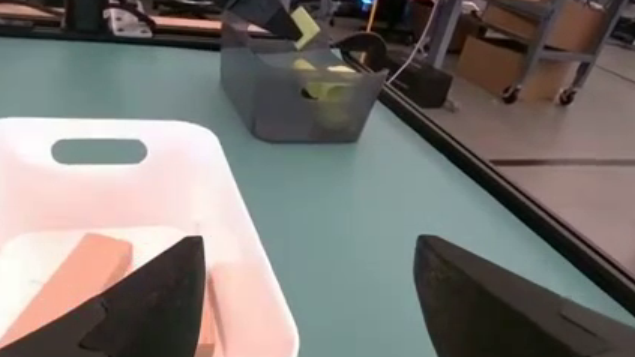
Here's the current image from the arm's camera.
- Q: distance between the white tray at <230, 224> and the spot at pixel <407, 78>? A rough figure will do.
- I get 282 cm.
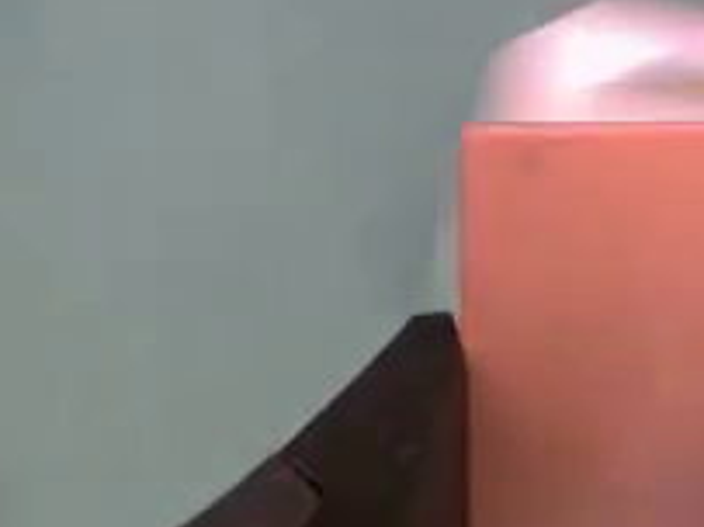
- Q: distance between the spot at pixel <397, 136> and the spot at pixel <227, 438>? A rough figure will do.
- I get 11 cm.
